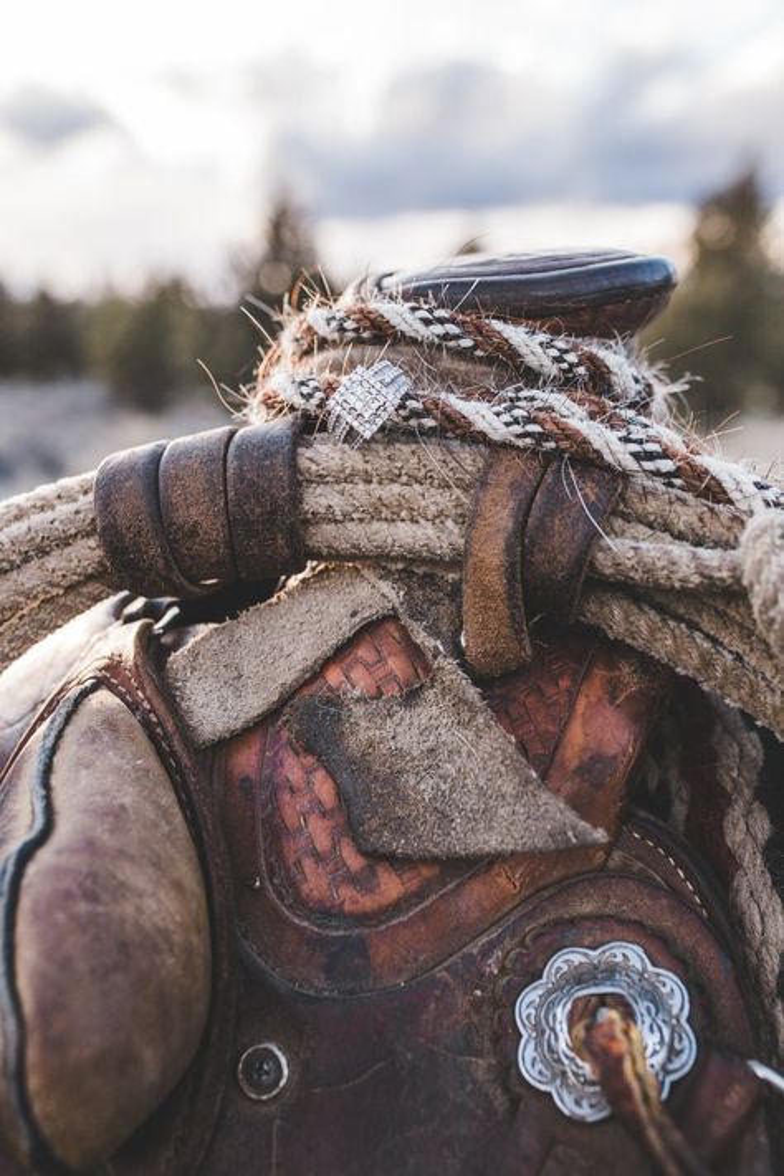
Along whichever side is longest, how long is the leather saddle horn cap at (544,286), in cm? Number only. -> 9.8
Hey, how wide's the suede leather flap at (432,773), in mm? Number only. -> 51
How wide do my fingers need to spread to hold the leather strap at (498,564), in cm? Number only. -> 1.6
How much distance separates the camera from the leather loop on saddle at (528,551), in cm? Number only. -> 36.3
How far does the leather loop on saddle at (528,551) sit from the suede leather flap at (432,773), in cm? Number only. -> 6.7
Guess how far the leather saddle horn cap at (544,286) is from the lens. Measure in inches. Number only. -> 15.6
